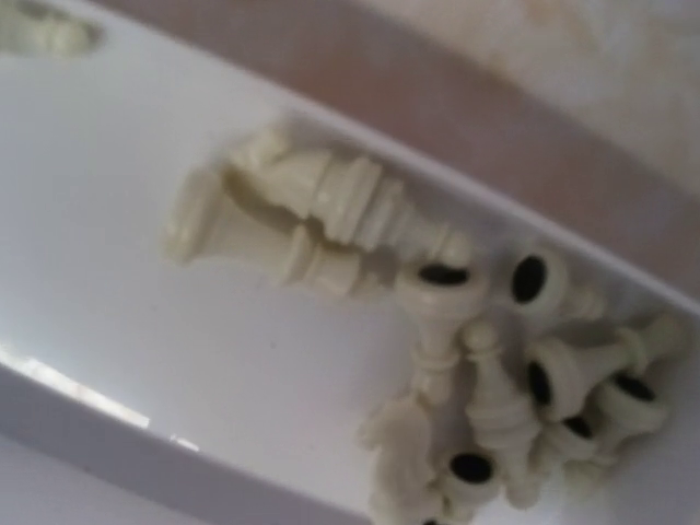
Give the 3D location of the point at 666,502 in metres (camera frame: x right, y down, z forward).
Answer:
(0.073, 0.054, 0.110)

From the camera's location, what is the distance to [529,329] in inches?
4.69

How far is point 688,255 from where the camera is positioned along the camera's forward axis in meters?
0.13

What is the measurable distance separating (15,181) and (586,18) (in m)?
0.13

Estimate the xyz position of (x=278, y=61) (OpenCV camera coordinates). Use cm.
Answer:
(-1.4, -4.2, 11.2)

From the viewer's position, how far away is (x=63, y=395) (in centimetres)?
11.8

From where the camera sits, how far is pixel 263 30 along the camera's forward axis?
111 mm

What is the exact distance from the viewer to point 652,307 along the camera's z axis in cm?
12.1

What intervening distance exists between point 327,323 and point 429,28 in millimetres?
67

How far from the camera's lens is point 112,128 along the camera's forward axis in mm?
108

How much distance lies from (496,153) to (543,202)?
1.6cm

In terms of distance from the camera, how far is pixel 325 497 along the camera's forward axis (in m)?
0.13

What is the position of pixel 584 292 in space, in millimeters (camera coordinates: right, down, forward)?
(52, 6, 115)

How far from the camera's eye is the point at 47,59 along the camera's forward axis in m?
0.10

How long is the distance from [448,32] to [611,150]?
4.7 centimetres

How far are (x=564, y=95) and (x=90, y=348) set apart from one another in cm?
12.0

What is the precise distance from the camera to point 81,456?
12.1 cm
